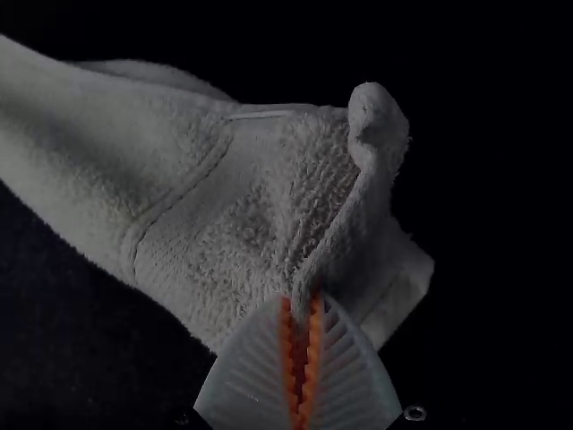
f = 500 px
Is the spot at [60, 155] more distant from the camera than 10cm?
yes
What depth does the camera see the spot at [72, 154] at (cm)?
17.4cm
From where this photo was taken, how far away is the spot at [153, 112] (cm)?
17.1cm
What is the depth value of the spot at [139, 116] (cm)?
17.3cm
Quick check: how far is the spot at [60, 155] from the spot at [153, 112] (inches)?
1.7in
